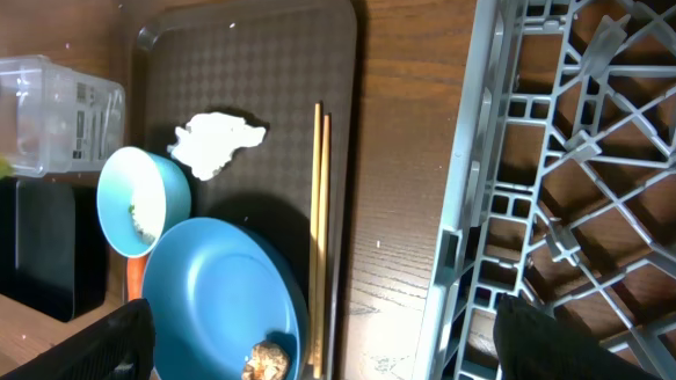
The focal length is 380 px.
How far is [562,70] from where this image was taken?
0.800 feet

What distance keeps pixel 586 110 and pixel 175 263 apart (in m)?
0.382

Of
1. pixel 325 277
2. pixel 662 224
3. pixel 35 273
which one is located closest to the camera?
pixel 662 224

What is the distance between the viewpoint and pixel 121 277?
1.589 ft

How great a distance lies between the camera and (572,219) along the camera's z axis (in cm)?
25.6

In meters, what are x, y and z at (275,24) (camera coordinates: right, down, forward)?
(-0.061, -0.160, 0.363)

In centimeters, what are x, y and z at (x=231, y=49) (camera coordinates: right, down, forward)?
(-11.1, -14.7, 38.9)

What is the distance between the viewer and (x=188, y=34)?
418 millimetres

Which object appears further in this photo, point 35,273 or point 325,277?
point 35,273

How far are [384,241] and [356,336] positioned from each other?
0.296 ft

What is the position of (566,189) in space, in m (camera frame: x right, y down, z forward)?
(0.155, 0.000, 0.257)

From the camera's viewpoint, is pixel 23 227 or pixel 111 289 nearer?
pixel 111 289

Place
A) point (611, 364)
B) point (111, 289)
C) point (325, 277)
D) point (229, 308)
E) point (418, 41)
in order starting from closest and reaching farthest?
1. point (611, 364)
2. point (418, 41)
3. point (325, 277)
4. point (229, 308)
5. point (111, 289)

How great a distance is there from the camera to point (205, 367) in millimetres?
395

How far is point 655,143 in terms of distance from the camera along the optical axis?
0.224m

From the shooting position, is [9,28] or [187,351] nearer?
[187,351]

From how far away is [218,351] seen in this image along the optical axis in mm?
400

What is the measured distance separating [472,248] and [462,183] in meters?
0.093

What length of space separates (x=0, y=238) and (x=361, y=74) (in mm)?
667

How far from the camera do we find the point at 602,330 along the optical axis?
24.9 cm

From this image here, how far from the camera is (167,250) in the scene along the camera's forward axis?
1.239 feet

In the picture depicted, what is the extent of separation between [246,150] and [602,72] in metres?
0.297

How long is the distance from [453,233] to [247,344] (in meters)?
0.273
